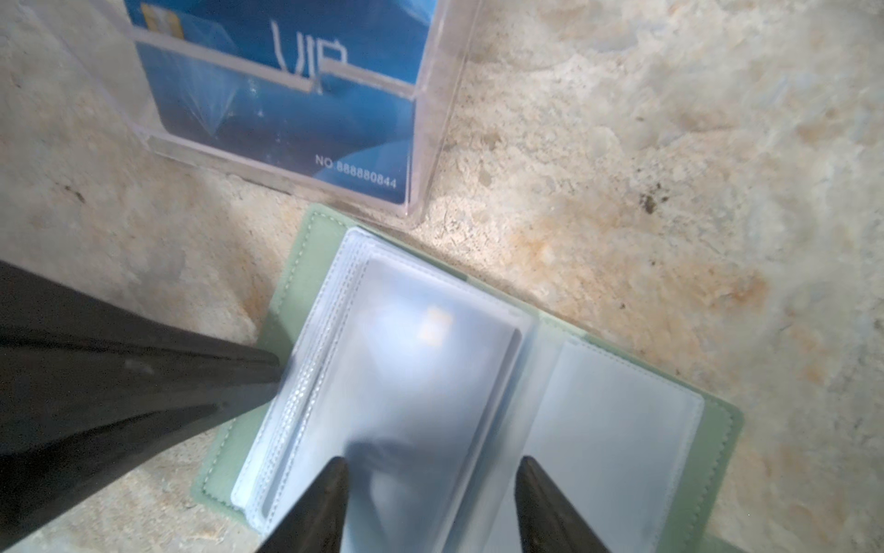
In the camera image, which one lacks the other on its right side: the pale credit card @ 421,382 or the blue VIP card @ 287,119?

the pale credit card

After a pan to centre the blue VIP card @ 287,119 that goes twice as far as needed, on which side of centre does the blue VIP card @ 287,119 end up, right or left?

right

